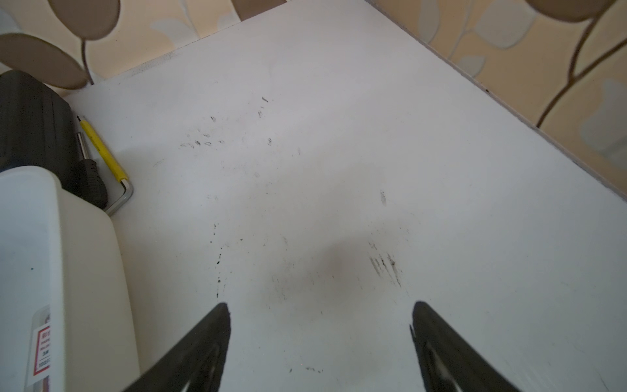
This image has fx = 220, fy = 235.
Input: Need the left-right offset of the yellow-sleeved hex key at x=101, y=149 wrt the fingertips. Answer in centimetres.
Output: Best guess: 27.5 cm left.
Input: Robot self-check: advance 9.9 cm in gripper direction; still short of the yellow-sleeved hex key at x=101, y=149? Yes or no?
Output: Yes.
